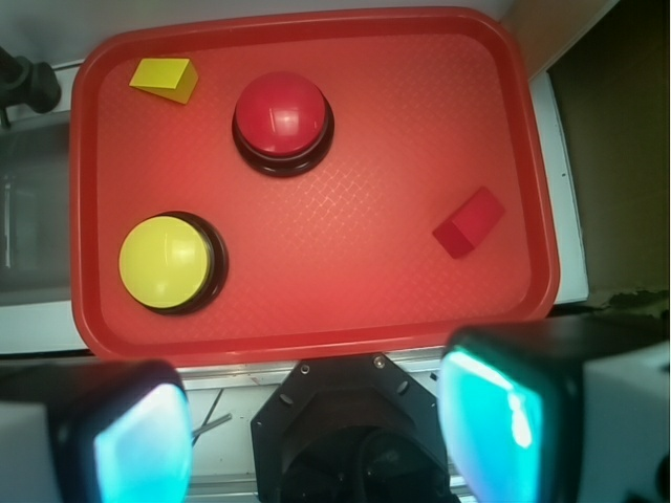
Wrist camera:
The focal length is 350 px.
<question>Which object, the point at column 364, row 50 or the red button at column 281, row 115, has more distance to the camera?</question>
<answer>It would be the point at column 364, row 50.</answer>
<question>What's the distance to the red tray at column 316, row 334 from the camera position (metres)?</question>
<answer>0.316 metres or so.</answer>
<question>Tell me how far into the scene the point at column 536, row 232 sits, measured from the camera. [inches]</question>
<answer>About 12.7 inches.</answer>
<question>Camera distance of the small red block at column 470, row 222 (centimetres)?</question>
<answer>It's 31.2 centimetres away.</answer>
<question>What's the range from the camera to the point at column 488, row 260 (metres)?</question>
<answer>It's roughly 0.328 metres from the lens.</answer>
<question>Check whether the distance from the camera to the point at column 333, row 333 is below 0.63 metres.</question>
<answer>yep</answer>
